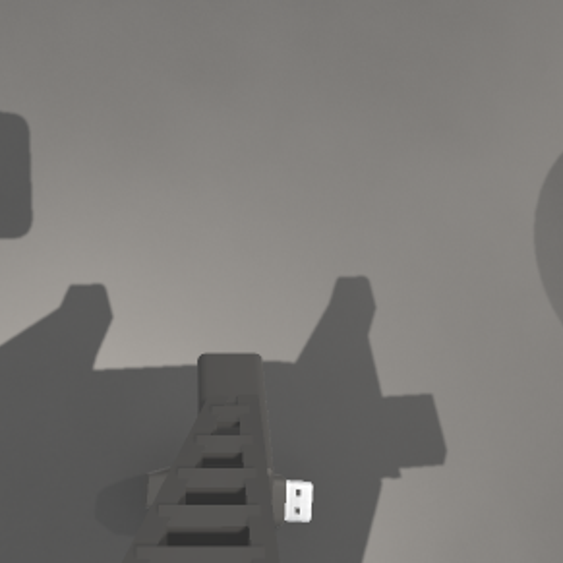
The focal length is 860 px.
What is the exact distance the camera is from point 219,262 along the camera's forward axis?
19.6cm

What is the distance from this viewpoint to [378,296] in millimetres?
208

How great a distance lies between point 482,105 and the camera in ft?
0.738

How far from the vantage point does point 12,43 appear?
185mm

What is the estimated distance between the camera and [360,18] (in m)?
0.216
